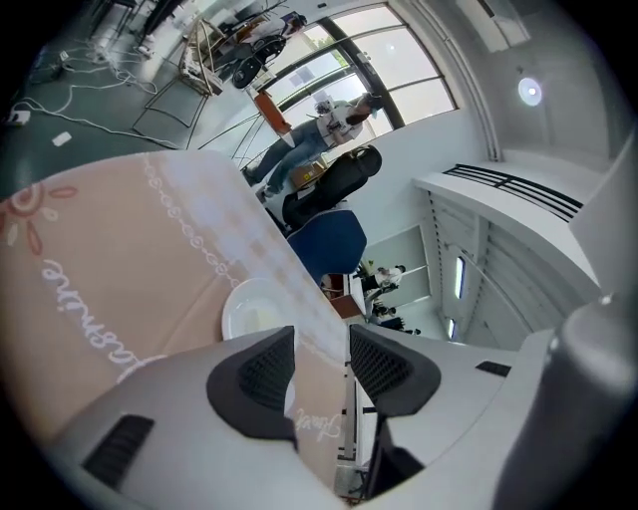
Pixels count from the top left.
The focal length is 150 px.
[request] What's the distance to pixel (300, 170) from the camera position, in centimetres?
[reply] 250.9 centimetres
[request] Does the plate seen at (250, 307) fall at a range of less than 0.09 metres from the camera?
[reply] No
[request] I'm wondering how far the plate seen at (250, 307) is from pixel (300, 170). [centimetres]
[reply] 281.5 centimetres
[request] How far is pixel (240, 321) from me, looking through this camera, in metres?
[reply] 0.176 metres
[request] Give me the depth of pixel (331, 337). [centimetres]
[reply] 37.1 centimetres
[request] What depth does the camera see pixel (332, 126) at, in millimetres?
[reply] 1092 millimetres
